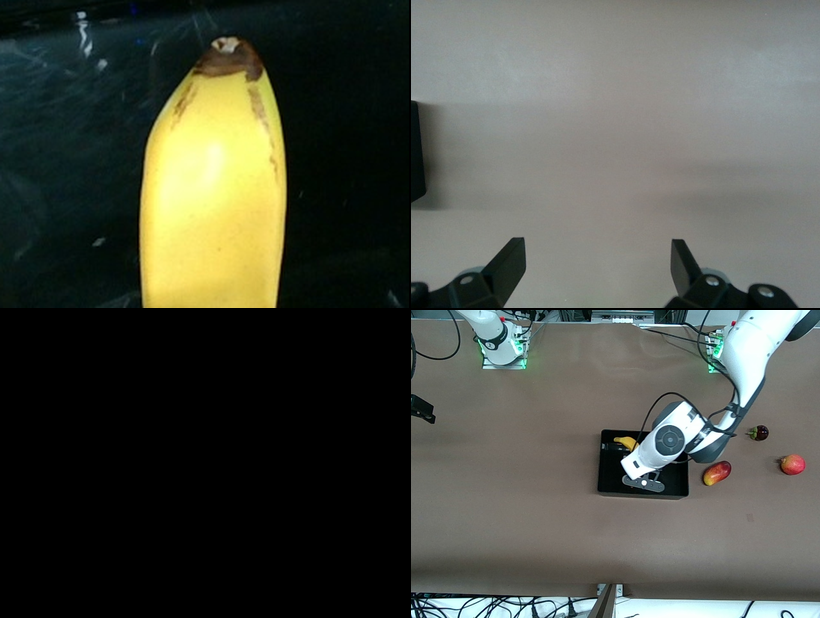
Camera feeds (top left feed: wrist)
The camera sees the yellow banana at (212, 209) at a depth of 14.2cm.
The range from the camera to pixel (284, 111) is 25.8cm.
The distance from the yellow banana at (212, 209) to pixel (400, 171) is 15.9cm.
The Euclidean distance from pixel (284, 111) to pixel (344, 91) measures 2.9cm.
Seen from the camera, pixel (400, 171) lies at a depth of 27.2cm.
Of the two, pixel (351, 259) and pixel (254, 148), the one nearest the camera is pixel (254, 148).
